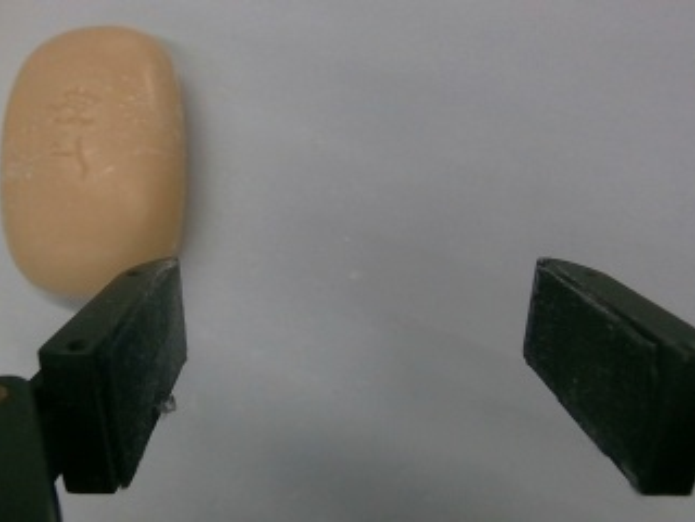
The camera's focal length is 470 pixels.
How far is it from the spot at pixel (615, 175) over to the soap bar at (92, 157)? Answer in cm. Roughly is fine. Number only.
16
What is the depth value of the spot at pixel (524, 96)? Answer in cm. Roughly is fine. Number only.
16
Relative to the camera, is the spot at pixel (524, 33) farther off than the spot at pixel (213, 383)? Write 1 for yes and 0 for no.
1
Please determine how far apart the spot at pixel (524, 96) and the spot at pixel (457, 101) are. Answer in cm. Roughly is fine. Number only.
2
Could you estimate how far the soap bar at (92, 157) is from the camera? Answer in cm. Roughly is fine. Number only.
13
